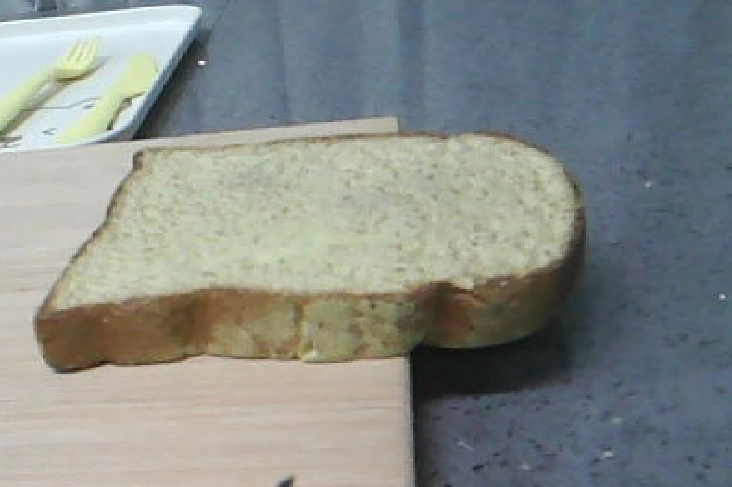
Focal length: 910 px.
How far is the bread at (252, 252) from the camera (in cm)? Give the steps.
Actual span ≈ 14.1 cm
Edge pixels: (71, 261), (582, 236)
Span in the image = √((582 − 71)² + (261 − 236)²) = 512 px
Depth = focal length × actual span / span in the image = 910 × 14.1 / 512 = 25.1 cm
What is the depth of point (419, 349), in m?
0.266
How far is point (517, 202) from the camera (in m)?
0.260
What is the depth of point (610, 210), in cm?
32.0
